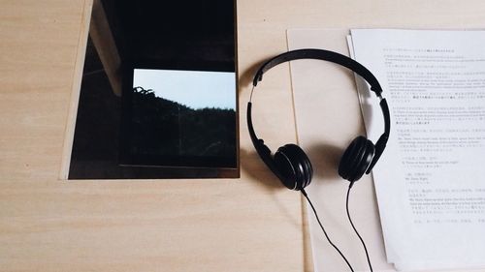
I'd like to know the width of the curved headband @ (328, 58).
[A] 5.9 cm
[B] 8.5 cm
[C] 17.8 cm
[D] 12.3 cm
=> C
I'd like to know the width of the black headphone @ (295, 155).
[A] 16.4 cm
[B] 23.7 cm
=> A
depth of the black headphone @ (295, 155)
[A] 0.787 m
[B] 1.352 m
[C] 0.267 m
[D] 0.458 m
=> D
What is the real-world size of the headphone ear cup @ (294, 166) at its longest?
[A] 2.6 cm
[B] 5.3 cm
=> B
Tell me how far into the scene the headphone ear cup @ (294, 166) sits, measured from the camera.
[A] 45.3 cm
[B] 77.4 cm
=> A
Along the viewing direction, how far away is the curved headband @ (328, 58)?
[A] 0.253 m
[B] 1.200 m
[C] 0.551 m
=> C
